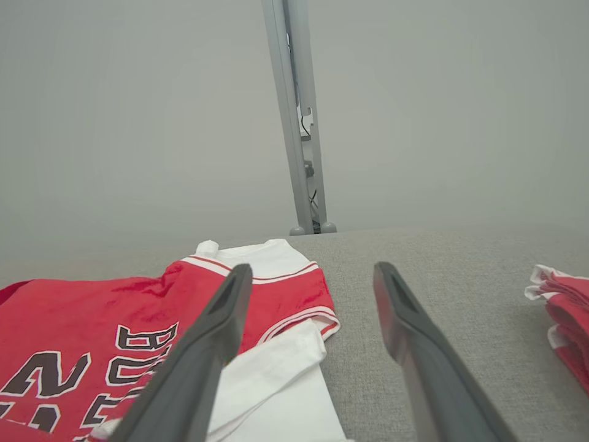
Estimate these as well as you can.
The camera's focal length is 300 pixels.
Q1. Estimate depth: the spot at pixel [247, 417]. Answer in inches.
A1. 6.7 in.

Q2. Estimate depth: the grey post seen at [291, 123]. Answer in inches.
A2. 25.8 in.

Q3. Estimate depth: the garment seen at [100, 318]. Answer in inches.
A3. 11.6 in.

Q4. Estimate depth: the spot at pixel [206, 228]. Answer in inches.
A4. 30.0 in.

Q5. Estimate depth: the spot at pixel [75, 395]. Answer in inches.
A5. 8.7 in.

